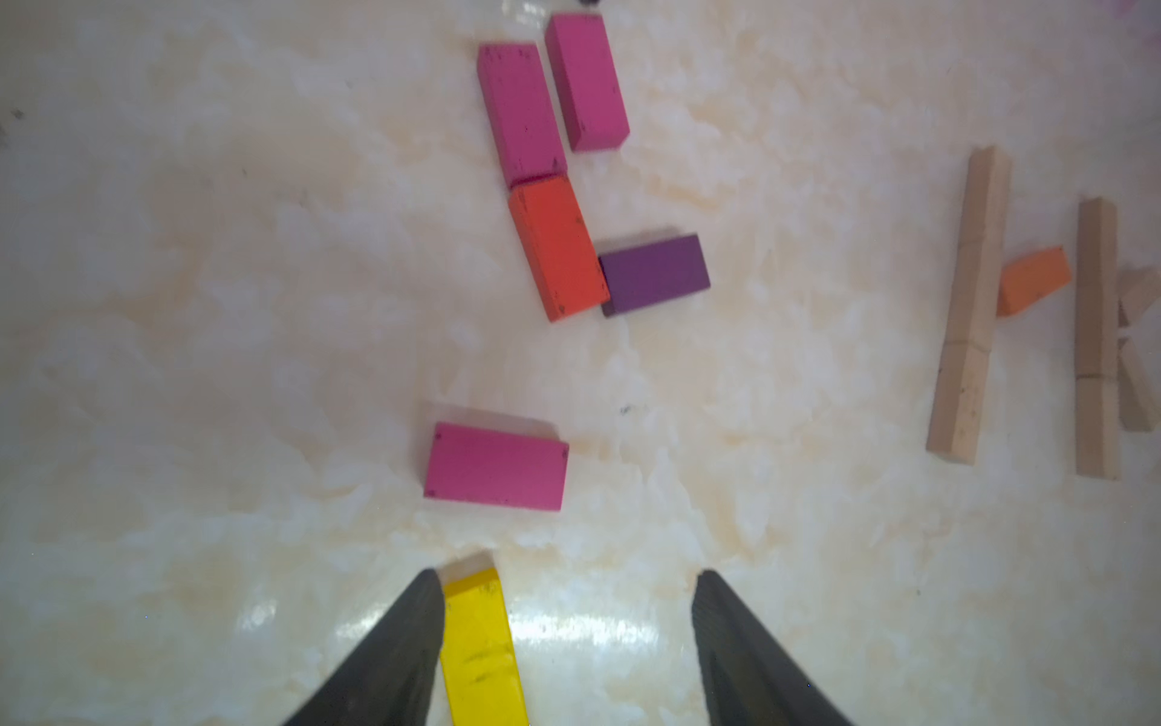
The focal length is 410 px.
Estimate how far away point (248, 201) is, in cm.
16.8
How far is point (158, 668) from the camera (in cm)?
14.8
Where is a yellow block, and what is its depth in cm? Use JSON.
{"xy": [478, 656], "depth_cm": 16.9}
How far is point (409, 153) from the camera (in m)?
0.19
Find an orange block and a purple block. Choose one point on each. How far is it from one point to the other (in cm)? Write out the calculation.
Orange block: pixel (542, 202), depth ≈ 19.3 cm
Purple block: pixel (655, 273), depth ≈ 21.0 cm
Offset across the image ≈ 6.4 cm
Depth offset = 21.0 − 19.3 = 1.7 cm
Total distance = √(offset across the image² + depth offset²) = √(6.4² + 1.7²) = 6.6 cm
